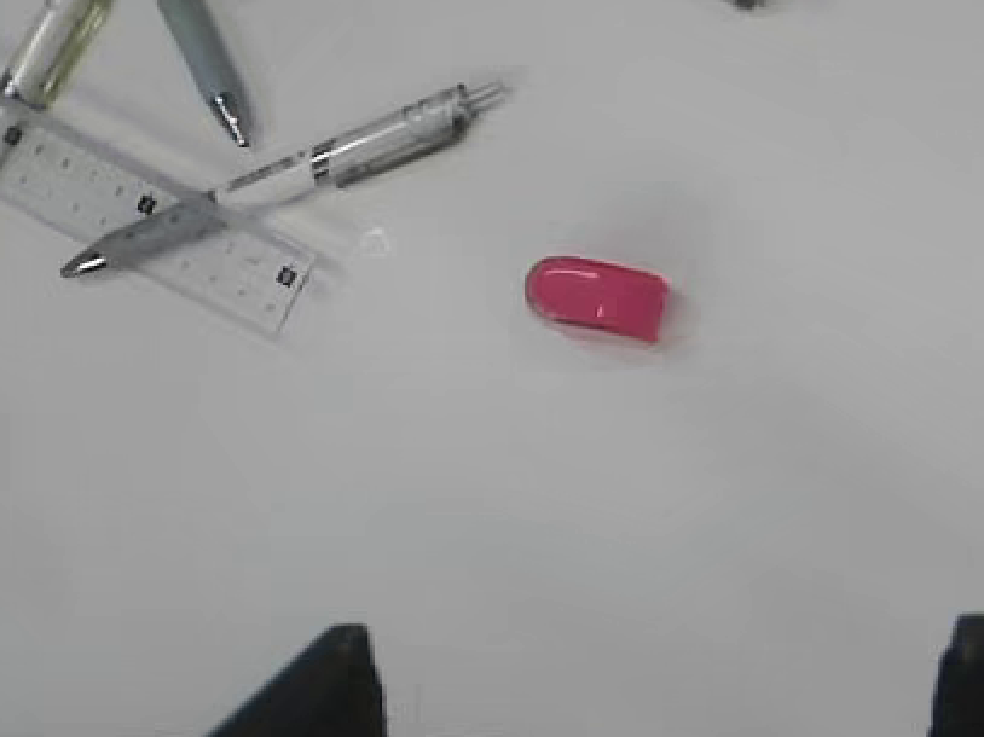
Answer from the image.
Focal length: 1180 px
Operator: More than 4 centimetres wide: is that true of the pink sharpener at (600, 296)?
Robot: no
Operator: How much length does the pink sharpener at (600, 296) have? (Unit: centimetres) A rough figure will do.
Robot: approx. 4 centimetres
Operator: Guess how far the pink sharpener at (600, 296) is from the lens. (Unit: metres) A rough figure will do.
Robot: approx. 0.32 metres
